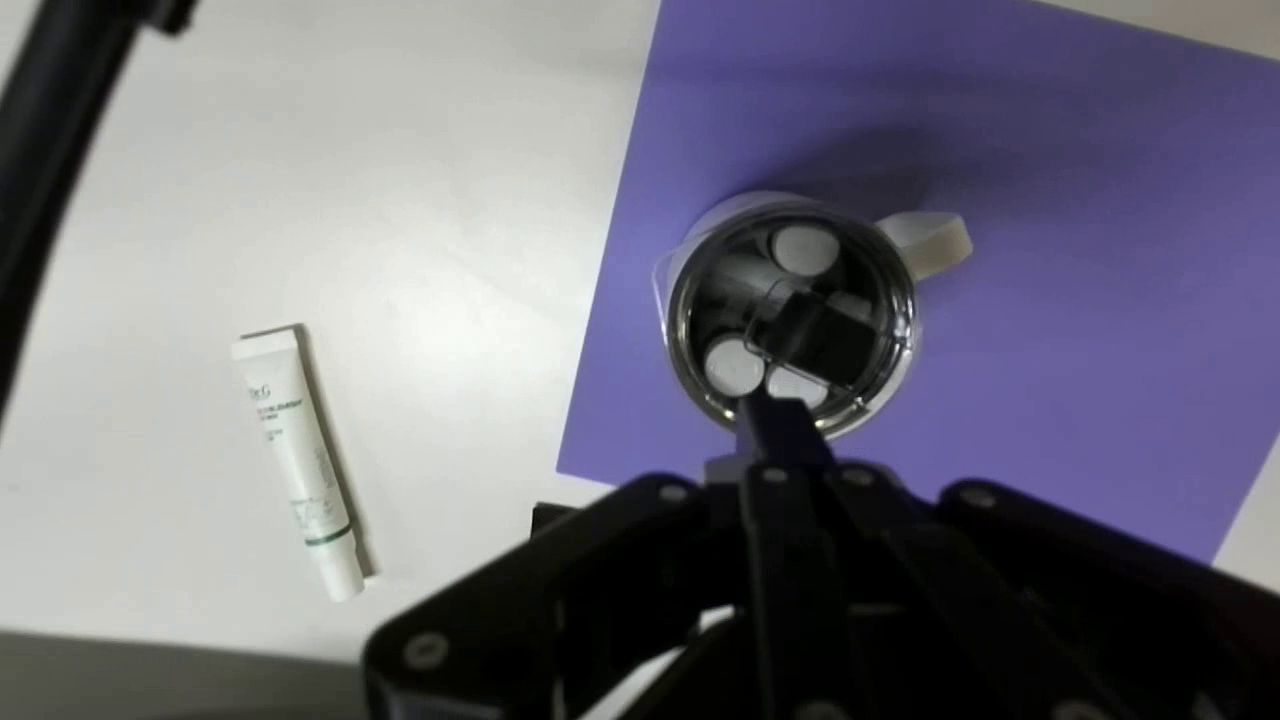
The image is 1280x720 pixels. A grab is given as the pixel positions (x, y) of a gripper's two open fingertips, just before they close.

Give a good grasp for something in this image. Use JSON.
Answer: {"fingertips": [[277, 473], [353, 461]]}

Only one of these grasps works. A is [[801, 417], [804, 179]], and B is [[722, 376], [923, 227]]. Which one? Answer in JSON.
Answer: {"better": "A", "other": "too_narrow"}

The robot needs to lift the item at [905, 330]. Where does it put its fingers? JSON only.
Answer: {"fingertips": [[793, 411], [818, 170]]}

